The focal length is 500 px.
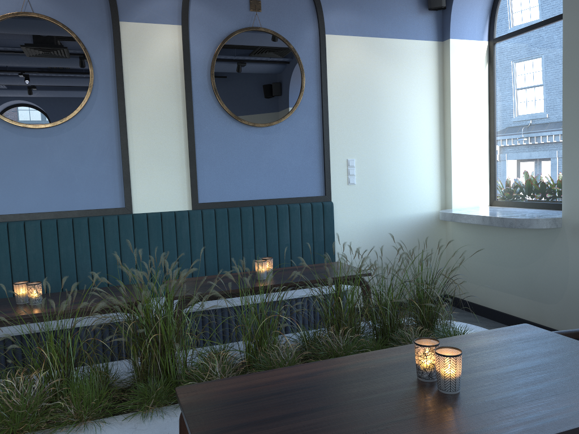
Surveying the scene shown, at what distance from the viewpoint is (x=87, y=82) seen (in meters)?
3.91

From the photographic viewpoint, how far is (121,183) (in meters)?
4.05

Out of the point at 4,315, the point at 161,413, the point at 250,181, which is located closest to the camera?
the point at 161,413

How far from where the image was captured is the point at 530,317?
422 cm

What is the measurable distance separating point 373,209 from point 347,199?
0.30 metres

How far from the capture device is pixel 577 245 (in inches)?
148

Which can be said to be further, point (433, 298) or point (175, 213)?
point (175, 213)

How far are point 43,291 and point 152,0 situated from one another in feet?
8.06

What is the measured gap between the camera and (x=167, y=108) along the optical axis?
13.6ft

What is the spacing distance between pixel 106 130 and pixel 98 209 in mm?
637

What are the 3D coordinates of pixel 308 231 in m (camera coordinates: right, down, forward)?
(0.17, 0.14, 4.57)

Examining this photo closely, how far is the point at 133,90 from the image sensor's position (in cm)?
404

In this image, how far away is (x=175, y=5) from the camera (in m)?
4.11

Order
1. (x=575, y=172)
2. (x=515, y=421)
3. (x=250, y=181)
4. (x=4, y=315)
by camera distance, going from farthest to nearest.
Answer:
(x=250, y=181) → (x=575, y=172) → (x=4, y=315) → (x=515, y=421)

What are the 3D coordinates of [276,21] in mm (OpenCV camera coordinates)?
(-112, -1722, 4421)

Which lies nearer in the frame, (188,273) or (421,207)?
(188,273)

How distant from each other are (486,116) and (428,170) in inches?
33.3

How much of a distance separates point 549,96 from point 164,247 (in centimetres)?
362

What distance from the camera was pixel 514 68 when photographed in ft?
15.9

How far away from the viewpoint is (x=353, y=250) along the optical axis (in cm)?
483

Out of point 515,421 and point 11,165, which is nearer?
point 515,421

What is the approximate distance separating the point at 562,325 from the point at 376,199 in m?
1.90

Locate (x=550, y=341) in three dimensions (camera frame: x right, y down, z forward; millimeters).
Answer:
(970, 464, 1864)
